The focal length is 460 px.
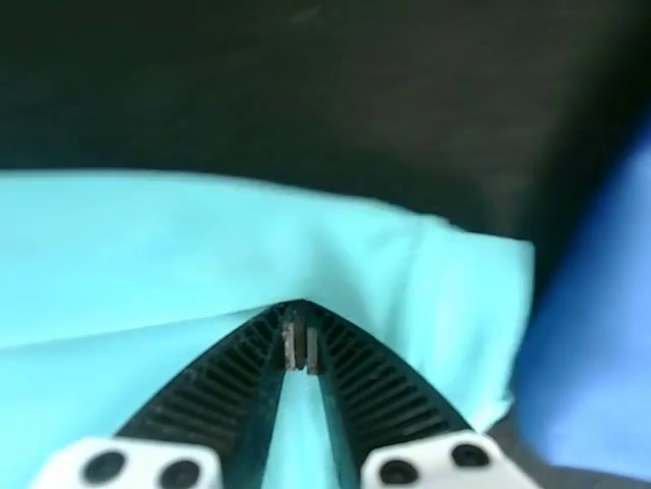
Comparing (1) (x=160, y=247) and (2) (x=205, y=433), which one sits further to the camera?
(1) (x=160, y=247)

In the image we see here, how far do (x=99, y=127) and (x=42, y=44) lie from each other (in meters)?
0.023

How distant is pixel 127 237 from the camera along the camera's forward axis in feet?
0.406

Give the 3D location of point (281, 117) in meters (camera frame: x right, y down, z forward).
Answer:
(-0.015, -0.034, 0.122)

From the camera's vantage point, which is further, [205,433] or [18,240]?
[18,240]

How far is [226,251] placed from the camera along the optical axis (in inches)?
4.98

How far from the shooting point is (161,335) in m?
0.130

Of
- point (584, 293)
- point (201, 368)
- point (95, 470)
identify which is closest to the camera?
point (95, 470)

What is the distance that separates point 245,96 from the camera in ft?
0.393

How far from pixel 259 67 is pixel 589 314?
112mm

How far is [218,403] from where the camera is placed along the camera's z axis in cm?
9.1

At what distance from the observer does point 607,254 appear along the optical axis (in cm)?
12.5

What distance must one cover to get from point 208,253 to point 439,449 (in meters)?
0.079

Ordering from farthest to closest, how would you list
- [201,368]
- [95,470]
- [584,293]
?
[584,293], [201,368], [95,470]

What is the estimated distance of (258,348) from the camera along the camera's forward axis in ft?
0.350

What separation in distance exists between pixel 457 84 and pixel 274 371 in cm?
8.6

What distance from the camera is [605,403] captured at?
0.134 meters

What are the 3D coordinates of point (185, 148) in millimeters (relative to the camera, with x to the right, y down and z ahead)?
(-41, -26, 124)

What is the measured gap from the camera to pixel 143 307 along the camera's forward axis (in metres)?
0.127

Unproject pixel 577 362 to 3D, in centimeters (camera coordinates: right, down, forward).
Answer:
(6.9, 3.4, 13.3)

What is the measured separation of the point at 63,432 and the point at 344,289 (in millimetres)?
90

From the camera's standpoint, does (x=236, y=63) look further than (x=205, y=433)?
Yes
